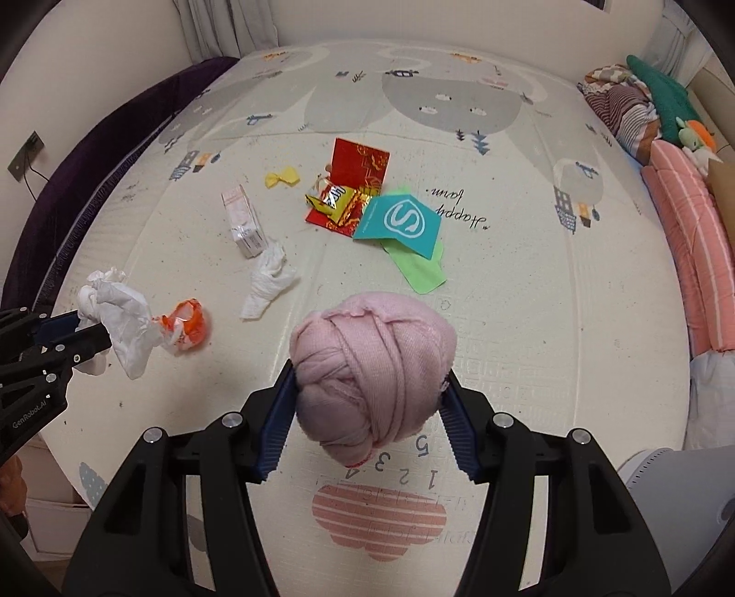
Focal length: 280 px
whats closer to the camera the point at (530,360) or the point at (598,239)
the point at (530,360)
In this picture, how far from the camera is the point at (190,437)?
6.7cm
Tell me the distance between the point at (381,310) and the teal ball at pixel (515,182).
not in the image
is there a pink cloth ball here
yep
